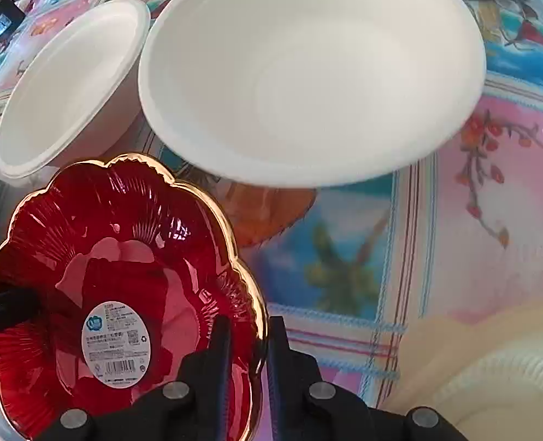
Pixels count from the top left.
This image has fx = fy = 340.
Prompt: What's the distance to the large bowl @ (311, 59) from the camera position (centimetres)? Reply in plain English.
Response: Looks like 17.7 centimeters.

Prompt: Where along the depth axis is the plate @ (121, 272), counting from the camera (centimetres)? Reply in plain English.
Response: Around 15.2 centimeters.

Prompt: Find the distance between point (366, 298) and the camera. In centimetres, please. Reply in plain English.
Response: Depth: 13.5 centimeters.

Prompt: Tell me if point (281, 106) is nearer to the camera than 30 centimeters.
Response: yes

Prompt: Which sits further from the lens, point (468, 72) or point (116, 90)? Reply in plain English.
Response: Point (116, 90) is more distant.

